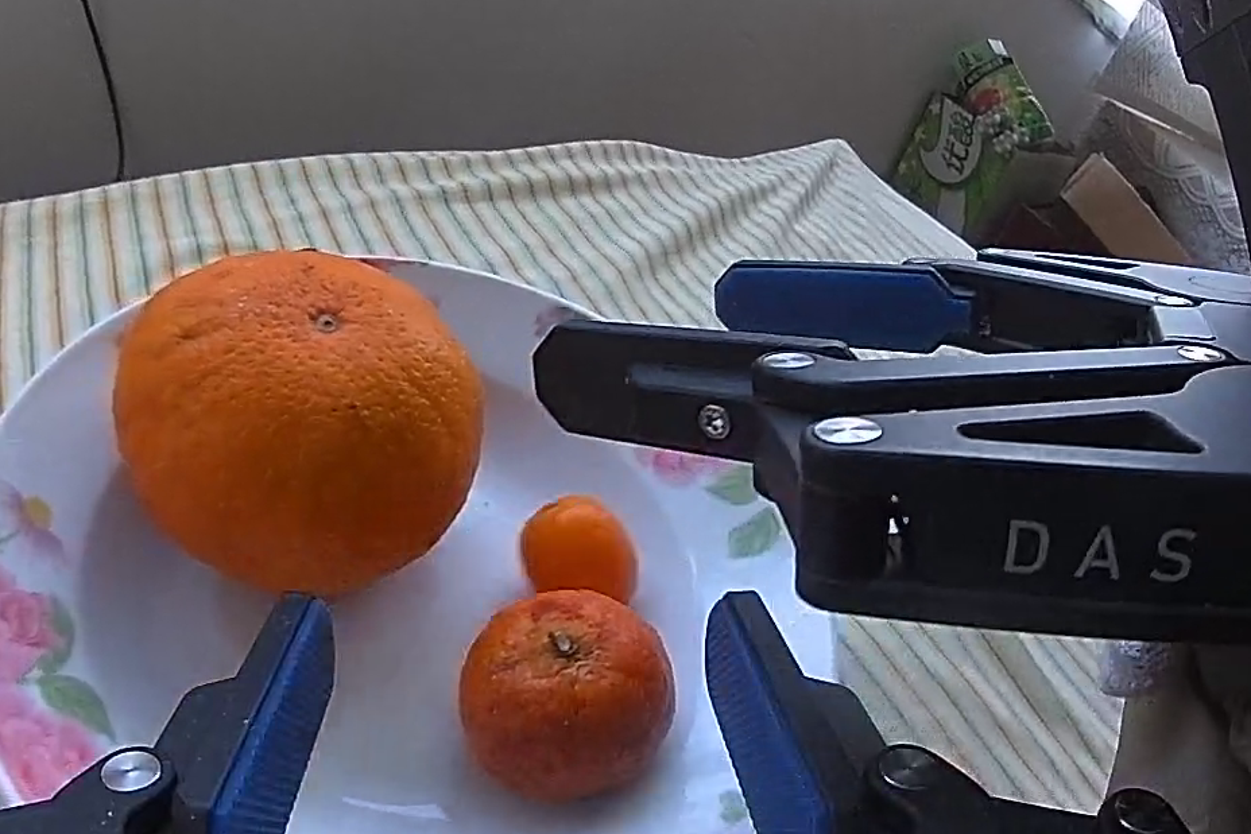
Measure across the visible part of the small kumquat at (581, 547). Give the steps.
Physical size: about 2.5 cm
Opposite edges: (519, 539), (636, 554)
Size in the image = sqrt((636 - 519)^2 + (554 - 539)^2) = 118 px
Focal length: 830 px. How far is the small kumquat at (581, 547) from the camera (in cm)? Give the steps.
Depth = focal length * physical size / size in the image = 830 * 2.5 / 118 = 17.6 cm
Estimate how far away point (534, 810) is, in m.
0.138
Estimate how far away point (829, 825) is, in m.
0.068
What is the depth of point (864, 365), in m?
0.095
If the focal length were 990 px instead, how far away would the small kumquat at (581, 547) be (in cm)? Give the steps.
Depth = focal length * physical size / size in the image = 990 * 2.5 / 118 = 21.0 cm
